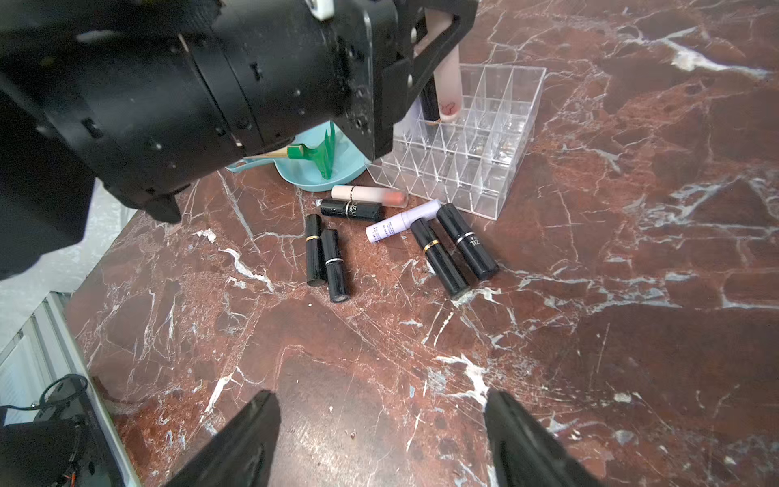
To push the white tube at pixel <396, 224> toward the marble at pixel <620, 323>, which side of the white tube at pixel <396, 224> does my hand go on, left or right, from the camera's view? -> left
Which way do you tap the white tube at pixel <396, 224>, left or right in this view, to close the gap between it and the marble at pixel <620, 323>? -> right
